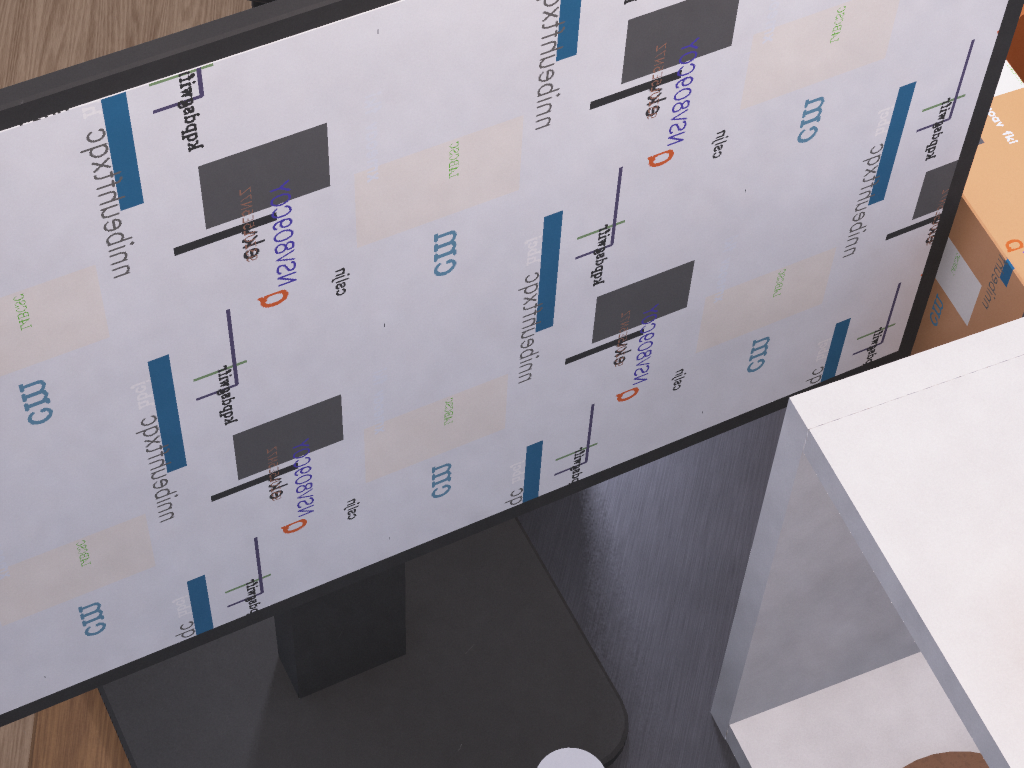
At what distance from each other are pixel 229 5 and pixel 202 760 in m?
1.371

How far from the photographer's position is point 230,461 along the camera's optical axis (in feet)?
2.647

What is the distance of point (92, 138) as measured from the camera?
2.092 ft

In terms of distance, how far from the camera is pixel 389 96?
0.686 meters

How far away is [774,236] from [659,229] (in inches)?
2.58

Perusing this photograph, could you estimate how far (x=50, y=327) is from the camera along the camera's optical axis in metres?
0.697

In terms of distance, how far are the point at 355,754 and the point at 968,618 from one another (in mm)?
345

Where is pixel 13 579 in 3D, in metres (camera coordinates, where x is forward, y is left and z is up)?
(0.801, 0.185, -0.073)

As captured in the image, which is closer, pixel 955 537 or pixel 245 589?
pixel 955 537

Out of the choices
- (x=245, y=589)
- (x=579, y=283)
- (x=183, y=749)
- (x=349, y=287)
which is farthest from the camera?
(x=183, y=749)

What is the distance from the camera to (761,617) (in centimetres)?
92.0

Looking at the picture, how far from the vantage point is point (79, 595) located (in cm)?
83.1

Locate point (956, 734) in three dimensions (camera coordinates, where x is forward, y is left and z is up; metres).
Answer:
(1.006, -0.207, -0.164)

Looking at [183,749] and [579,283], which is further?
[183,749]

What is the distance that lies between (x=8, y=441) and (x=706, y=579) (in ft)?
1.423

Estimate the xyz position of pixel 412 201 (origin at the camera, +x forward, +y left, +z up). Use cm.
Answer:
(73.4, 3.4, 6.2)

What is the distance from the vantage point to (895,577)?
0.766m

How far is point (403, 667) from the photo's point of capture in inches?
40.21

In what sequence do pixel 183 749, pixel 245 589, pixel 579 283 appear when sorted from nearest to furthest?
pixel 579 283
pixel 245 589
pixel 183 749

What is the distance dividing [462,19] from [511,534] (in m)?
0.435

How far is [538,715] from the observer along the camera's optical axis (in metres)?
1.010

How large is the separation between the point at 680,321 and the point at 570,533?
0.738 ft

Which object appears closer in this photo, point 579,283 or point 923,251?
point 579,283
